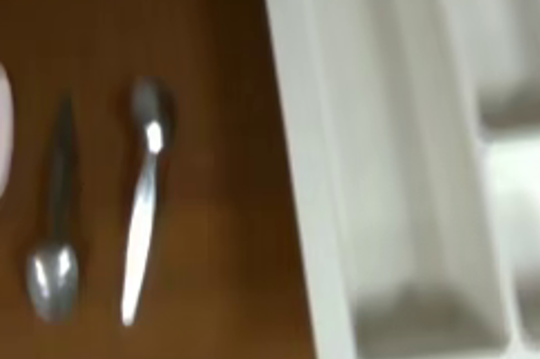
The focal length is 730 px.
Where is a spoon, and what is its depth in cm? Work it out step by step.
Position in the image: (52, 266)
Edge pixels: (53, 128), (53, 319)
Apparent size = 319 - 128 = 191 px
Real size ≈ 11.0 cm
Depth = focal length × real size / apparent size = 730 × 11.0 / 191 = 42.0 cm
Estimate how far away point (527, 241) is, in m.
0.389
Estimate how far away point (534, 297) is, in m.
0.381
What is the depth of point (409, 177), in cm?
40.4
